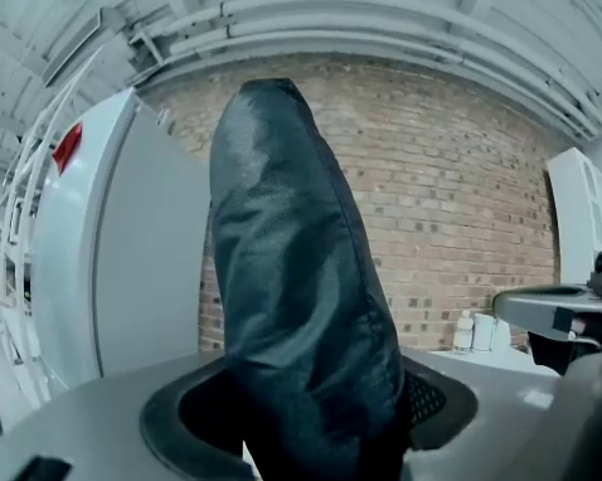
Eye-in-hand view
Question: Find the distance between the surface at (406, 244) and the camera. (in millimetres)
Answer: About 794mm

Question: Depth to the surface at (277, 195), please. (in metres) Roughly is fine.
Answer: About 0.08m

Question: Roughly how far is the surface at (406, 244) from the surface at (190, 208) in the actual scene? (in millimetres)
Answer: About 942mm

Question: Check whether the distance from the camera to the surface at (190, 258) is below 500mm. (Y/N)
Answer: N

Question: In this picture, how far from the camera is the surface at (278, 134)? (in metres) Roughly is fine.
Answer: About 0.10m

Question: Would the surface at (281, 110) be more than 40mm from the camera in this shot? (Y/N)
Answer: Y

